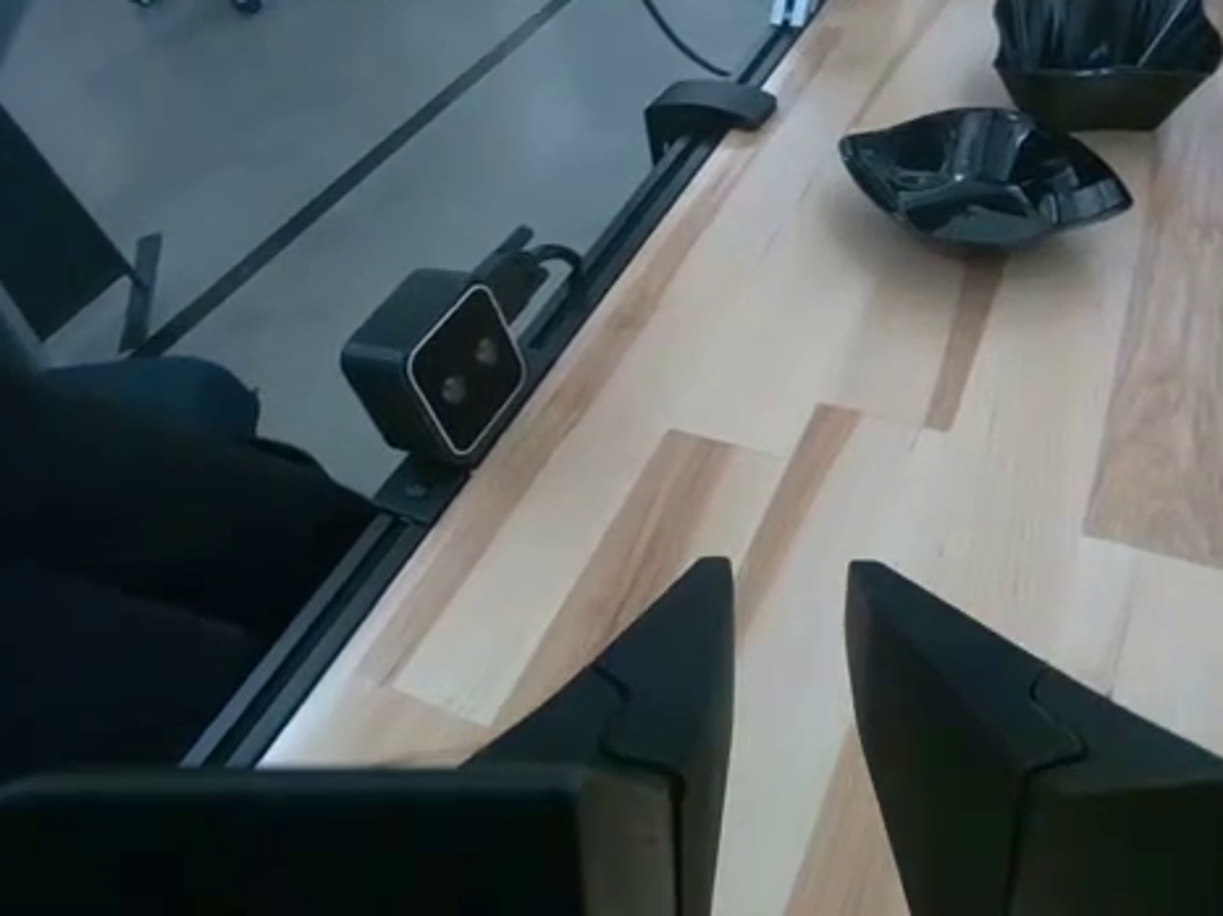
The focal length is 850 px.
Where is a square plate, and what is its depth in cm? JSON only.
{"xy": [1103, 45], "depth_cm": 38.1}
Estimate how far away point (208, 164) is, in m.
2.24
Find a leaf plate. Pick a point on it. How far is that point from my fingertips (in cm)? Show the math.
Where the fingertips would meet: pixel (790, 598), depth: about 10.9 cm
Leaf plate: pixel (985, 174), depth: about 33.1 cm
Forward = object depth - fingertip depth = 33.1 - 10.9 = 22.2 cm
Right of the fingertips: about 9.8 cm
Down from the fingertips: about -12.7 cm
Straight-line distance = sqrt(forward^2 + right^2 + down^2) = sqrt(22.2^2 + 9.8^2 + (-12.7)^2) = 27.4 cm
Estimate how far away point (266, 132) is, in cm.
231.1
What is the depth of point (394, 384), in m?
0.25
